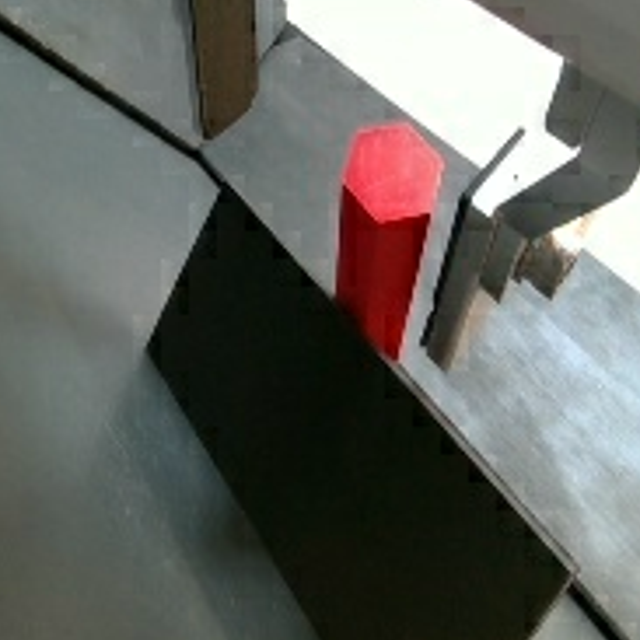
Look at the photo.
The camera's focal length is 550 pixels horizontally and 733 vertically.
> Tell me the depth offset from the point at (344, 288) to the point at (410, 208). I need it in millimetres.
-26 mm
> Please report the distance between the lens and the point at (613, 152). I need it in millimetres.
87 mm
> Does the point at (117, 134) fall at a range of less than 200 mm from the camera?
no
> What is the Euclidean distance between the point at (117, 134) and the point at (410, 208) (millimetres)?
306 mm
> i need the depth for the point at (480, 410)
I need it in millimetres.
366 mm
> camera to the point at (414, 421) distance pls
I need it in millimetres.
126 mm
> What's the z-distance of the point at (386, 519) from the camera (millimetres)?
126 mm
